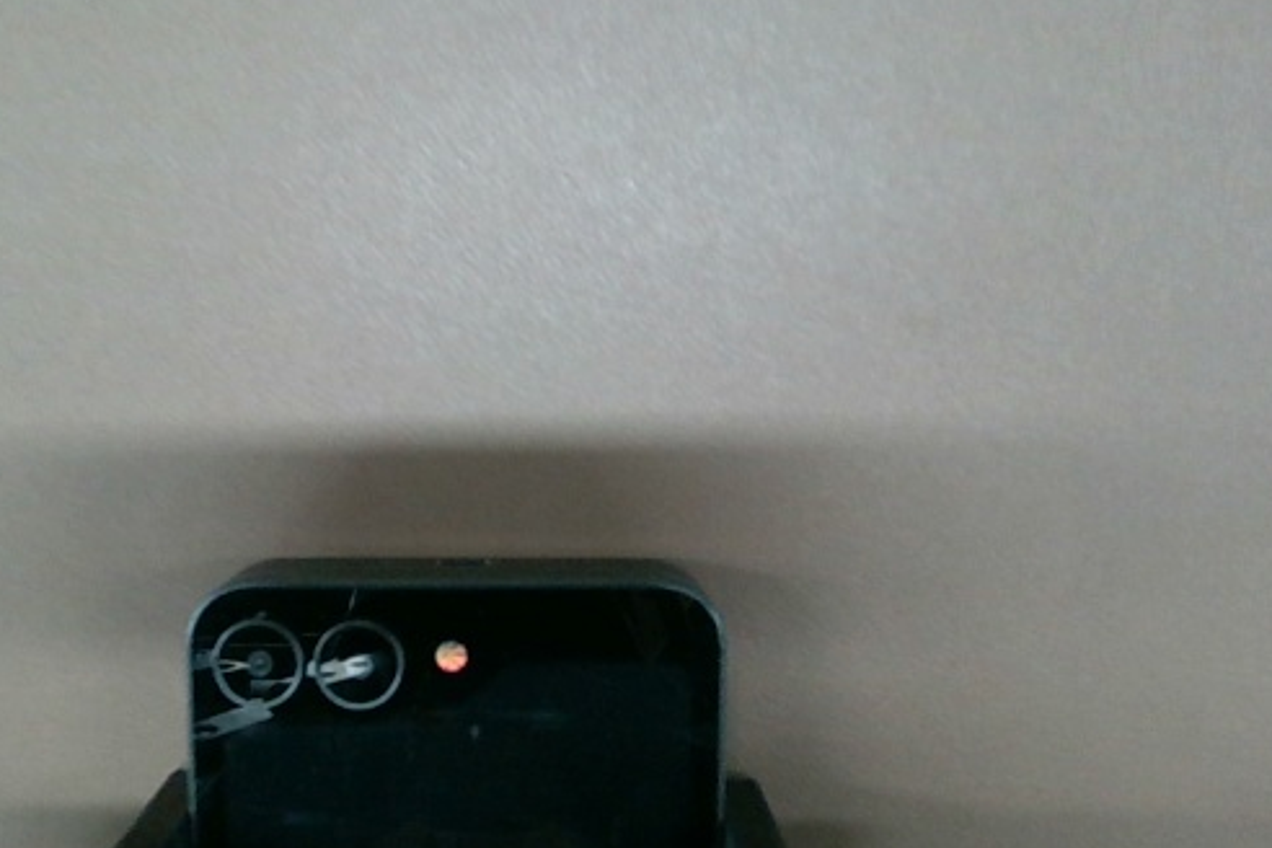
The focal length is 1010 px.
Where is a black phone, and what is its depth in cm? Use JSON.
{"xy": [458, 758], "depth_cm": 13.0}
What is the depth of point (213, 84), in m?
0.14
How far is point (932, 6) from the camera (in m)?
0.14
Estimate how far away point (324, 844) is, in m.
0.13
